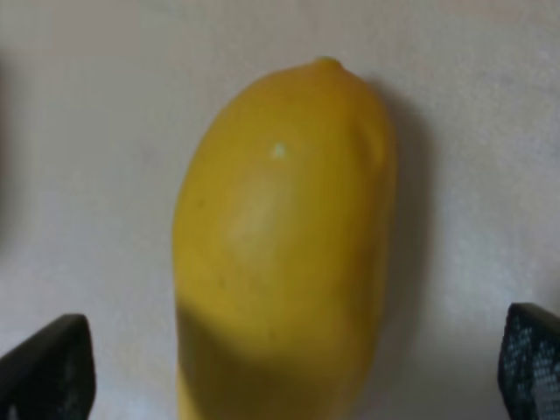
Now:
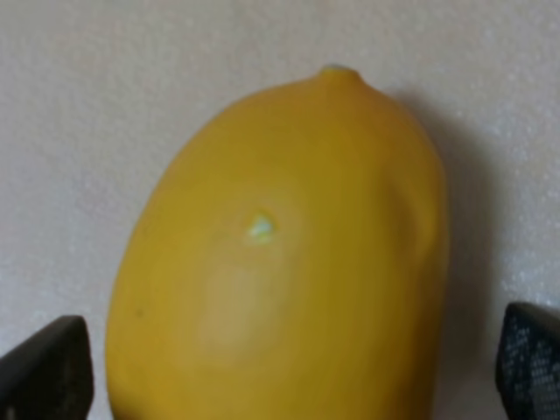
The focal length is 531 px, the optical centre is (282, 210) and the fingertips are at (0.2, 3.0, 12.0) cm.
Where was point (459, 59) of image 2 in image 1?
[407, 57]
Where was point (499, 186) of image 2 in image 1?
[434, 145]
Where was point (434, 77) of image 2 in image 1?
[390, 69]
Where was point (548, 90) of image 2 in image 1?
[466, 79]
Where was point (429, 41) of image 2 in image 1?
[387, 44]
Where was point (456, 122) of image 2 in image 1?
[405, 100]
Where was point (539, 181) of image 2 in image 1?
[461, 141]
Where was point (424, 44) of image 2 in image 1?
[384, 46]
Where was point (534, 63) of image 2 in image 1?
[456, 60]
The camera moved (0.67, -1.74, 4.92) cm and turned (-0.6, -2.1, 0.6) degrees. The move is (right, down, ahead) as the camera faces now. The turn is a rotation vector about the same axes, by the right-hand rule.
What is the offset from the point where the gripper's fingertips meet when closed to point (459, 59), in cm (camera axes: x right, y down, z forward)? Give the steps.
Same point in image 1: (407, 57)
Lens distortion: small
With the camera's turn undone = (407, 57) rotated by (0.6, 2.1, -0.6) degrees = (426, 48)
Shift in x = 426 − 459 = -33 px
Pixels from centre = 426 − 282 = 144 px
Depth = (focal length × move right − pixels from centre × move ahead) / shift = (531 × 0.67 − 144 × 4.92) / (-33) = (355.77 − 708.48) / (-33) = -352.71 / (-33) = 10.7 cm
Right of the camera = (x − centre x) × depth / focal length = (459 − 282) × 10.7 / 531 = 3.6 cm
Down from the camera = (y − centre y) × depth / focal length = (59 − 210) × 10.7 / 531 = -3.0 cm
From the fingertips = (right, down, depth) − fingertips = (3.6, -3.0, 10.7) − (0.2, 3.0, 12.0) = (3.4, -6.0, -1.3) cm
Would closing now pinch that exact spot? no
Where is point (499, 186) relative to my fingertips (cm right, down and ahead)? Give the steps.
Same point in image 1: (434, 145)
Lens distortion: small
With the camera's turn undone = (434, 145) rotated by (0.6, 2.1, -0.6) degrees = (455, 137)
Shift in y = 137 − 186 = -49 px
Pixels from centre = 137 − 210 = -73 px
Depth = (focal length × move down − pixels from centre × move ahead) / shift = (531 × (-1.74) − (-73) × 4.92) / (-49) = (-923.94 − (-359.16)) / (-49) = -564.78 / (-49) = 11.5 cm
Right of the camera = (x − centre x) × depth / focal length = (499 − 282) × 11.5 / 531 = 4.7 cm
Down from the camera = (y − centre y) × depth / focal length = (186 − 210) × 11.5 / 531 = -0.5 cm
From the fingertips = (right, down, depth) − fingertips = (4.7, -0.5, 11.5) − (0.2, 3.0, 12.0) = (4.5, -3.5, -0.5) cm
Would closing now pinch that exact spot? no
